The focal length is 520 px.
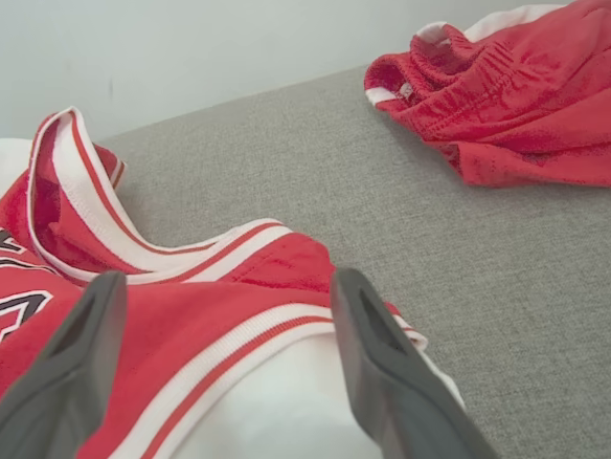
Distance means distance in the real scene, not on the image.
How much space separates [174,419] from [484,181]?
0.17 metres

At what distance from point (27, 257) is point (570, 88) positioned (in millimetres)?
261

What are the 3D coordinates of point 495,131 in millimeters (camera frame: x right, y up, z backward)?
(85, 44, -245)

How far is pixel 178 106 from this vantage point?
583mm

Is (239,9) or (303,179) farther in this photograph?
(239,9)

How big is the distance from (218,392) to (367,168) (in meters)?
0.17

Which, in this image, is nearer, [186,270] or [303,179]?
[186,270]

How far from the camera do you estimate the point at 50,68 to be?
54.1 centimetres

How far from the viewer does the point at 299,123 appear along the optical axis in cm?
35.3

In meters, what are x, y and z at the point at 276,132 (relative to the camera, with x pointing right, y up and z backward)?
(-0.020, 0.065, -0.346)

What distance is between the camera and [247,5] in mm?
539

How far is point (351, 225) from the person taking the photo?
248 mm

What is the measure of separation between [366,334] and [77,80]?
1.839 ft

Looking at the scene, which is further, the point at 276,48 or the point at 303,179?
the point at 276,48

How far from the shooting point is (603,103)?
241mm

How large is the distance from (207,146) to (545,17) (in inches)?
8.61

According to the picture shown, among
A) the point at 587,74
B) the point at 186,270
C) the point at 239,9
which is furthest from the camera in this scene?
the point at 239,9

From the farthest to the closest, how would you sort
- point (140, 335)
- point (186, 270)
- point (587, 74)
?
point (587, 74)
point (186, 270)
point (140, 335)

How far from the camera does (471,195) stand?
0.821 ft

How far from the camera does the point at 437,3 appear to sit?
0.56 meters

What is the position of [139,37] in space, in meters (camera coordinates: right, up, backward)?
(-0.176, 0.204, -0.538)

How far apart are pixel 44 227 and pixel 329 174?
0.15 m

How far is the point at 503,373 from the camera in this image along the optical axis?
0.18 m
